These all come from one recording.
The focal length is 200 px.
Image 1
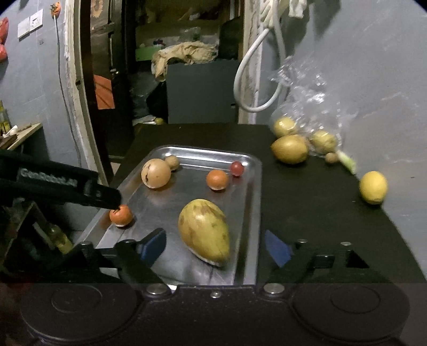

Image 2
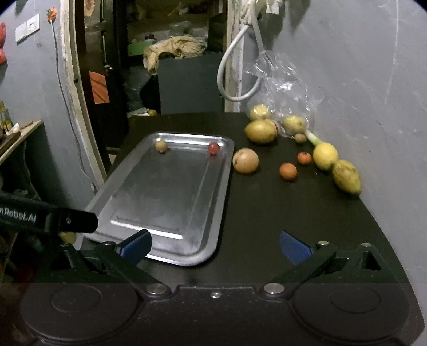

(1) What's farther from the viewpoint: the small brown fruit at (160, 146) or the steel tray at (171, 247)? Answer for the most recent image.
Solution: small brown fruit
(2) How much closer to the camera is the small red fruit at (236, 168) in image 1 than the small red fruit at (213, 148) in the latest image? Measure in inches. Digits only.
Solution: 2.9
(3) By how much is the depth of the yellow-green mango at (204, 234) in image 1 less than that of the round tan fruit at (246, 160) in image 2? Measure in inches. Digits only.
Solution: 6.2
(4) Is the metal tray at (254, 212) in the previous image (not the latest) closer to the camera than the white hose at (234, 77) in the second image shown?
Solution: Yes
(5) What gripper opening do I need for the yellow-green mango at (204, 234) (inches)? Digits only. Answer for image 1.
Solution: 2.7
